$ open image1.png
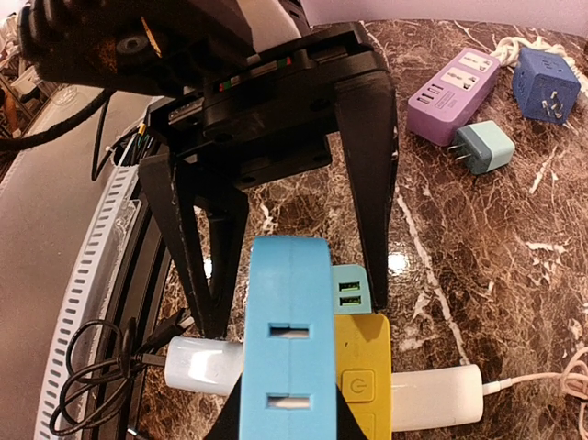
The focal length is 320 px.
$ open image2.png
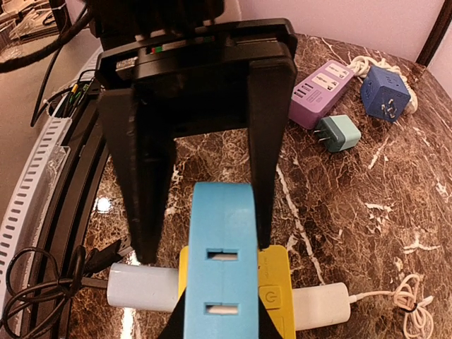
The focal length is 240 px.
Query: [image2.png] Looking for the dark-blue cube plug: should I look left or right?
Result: right
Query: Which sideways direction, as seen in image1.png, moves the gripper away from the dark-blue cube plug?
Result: left
